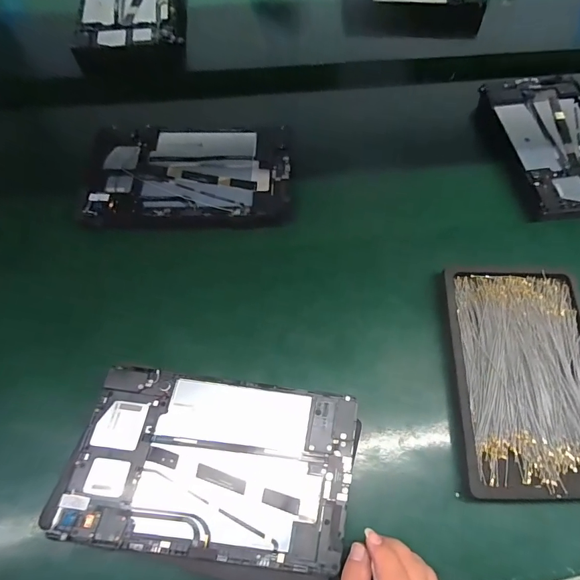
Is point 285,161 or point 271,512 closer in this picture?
point 271,512

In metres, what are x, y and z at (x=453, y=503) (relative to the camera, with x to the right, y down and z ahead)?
(0.156, 0.204, 0.338)

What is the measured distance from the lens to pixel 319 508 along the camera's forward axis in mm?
321

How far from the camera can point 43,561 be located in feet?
1.182

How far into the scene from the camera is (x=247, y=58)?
5.014 ft

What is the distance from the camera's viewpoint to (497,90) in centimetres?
58.4

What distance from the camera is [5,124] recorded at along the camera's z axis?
1239 millimetres

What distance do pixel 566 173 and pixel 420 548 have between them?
1.618 feet

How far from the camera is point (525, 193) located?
502 mm

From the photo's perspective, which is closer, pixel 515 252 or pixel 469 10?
pixel 515 252

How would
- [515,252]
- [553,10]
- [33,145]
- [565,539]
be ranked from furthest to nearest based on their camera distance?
[553,10] > [33,145] > [515,252] > [565,539]

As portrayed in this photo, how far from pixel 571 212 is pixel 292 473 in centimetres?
46.0

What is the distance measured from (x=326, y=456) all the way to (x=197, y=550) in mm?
129

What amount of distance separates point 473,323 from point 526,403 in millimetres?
97

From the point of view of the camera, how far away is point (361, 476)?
349mm

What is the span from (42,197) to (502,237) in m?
1.381

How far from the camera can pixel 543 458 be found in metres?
0.324

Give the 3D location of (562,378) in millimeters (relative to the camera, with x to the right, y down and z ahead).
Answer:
(278, 90, 362)

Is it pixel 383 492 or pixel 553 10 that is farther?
pixel 553 10

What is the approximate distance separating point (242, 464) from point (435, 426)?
0.621 ft

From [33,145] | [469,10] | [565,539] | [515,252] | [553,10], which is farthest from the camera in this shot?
[553,10]

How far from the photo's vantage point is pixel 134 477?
0.352 meters

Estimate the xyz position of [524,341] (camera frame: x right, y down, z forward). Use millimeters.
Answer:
(244, 54, 378)
